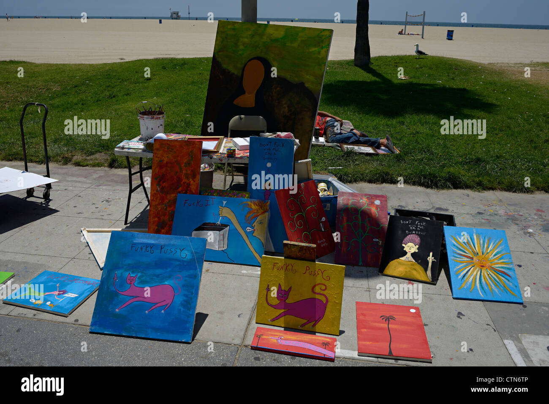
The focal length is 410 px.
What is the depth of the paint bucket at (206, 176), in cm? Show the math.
Endpoints: (207, 162), (205, 188)
Actual size ~ 38.7 cm
Size in the image = sqrt((207 - 205)**2 + (188 - 162)**2) = 26 px
Depth = focal length * actual size / size in the image = 410 * 38.7 / 26 = 610.3 cm
